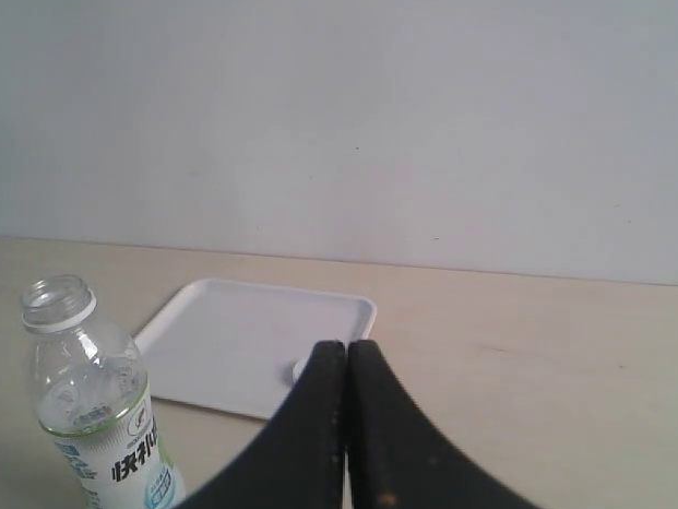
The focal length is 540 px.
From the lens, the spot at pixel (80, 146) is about 76.6 centimeters away.
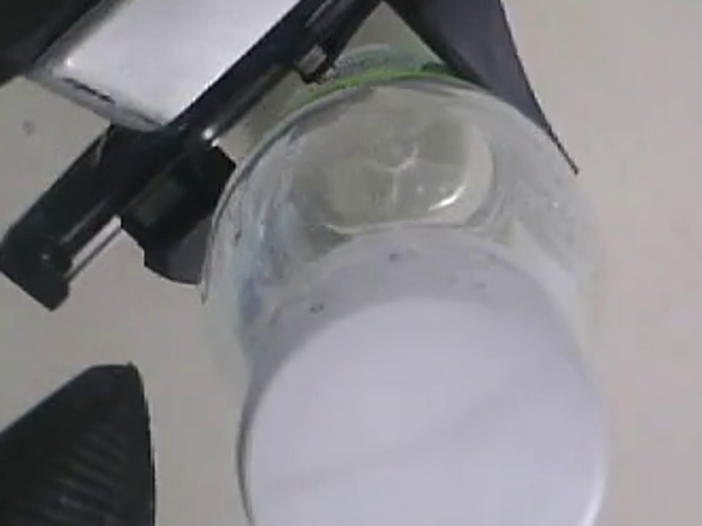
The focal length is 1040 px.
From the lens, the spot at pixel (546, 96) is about 34.9 centimeters away.
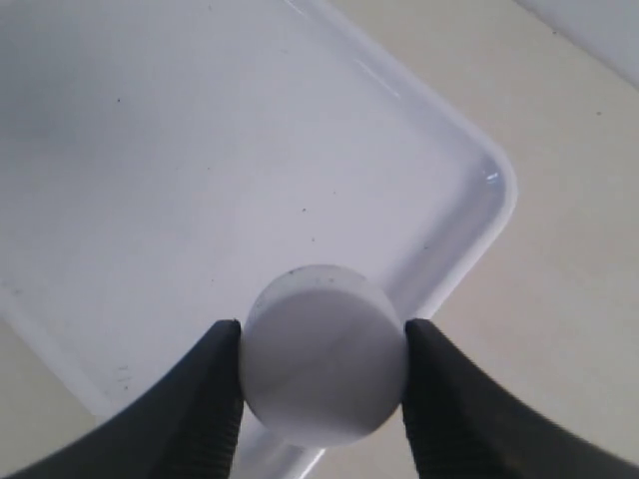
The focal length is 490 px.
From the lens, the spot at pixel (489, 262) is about 23.3 centimeters away.
